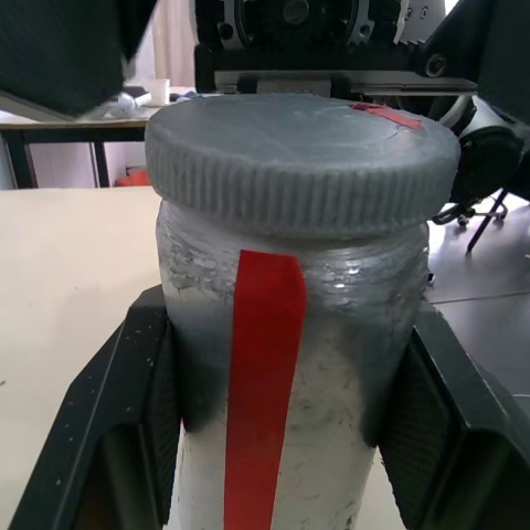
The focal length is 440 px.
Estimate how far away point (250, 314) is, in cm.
6.0
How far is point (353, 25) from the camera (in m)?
0.103
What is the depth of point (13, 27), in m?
0.074
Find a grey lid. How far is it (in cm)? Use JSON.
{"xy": [211, 170], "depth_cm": 5.6}
